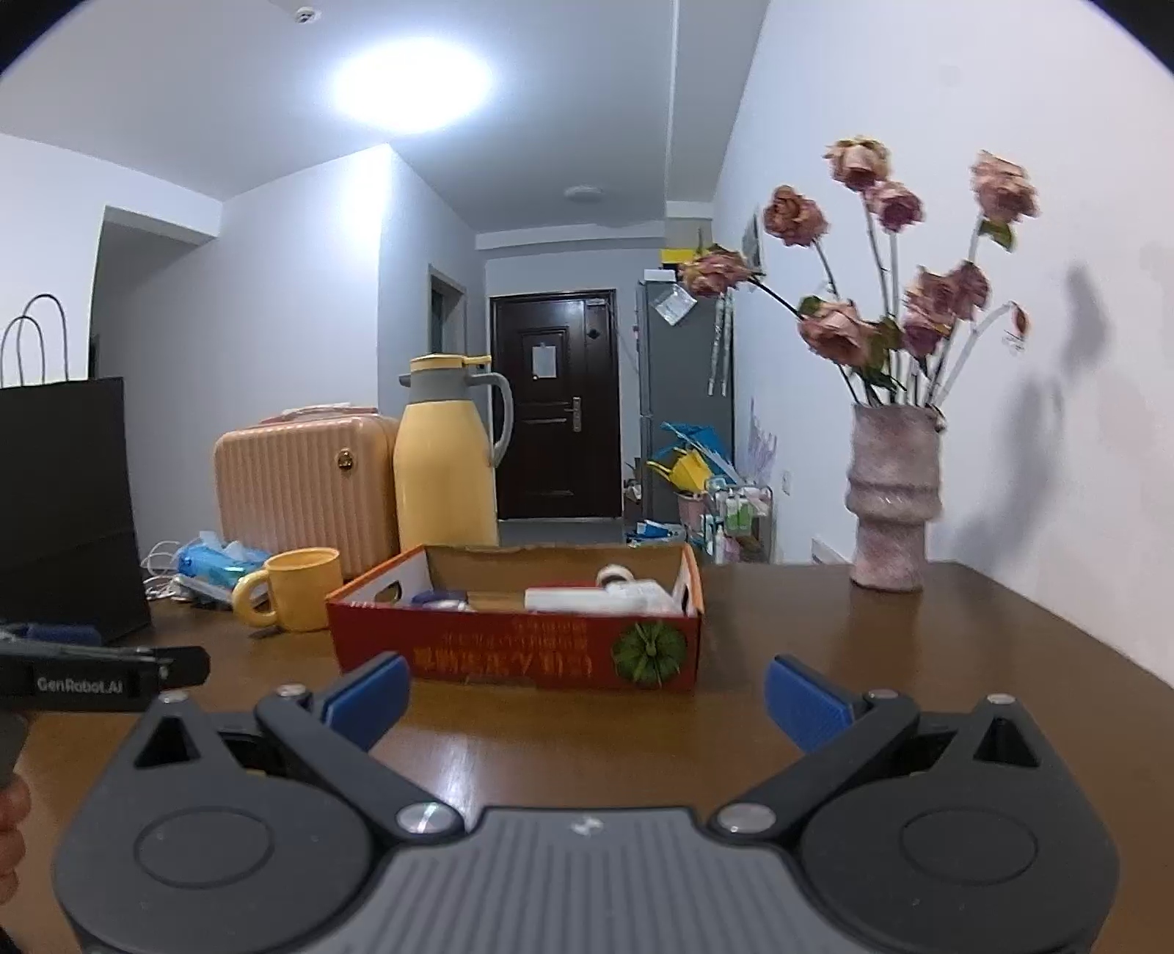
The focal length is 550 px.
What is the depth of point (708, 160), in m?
2.741
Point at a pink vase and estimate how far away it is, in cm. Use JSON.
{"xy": [894, 475], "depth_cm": 60.3}
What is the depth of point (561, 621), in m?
0.424
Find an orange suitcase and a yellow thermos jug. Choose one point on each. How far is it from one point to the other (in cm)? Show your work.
Orange suitcase: at (303, 478), depth ≈ 69.9 cm
Yellow thermos jug: at (446, 501), depth ≈ 70.3 cm
Gap across the image ≈ 22.1 cm
Depth gap = 70.3 - 69.9 = 0.4 cm
Distance = sqrt(gap across the image^2 + depth gap^2) = sqrt(22.1^2 + 0.4^2) = 22.1 cm
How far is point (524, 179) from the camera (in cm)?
335.4
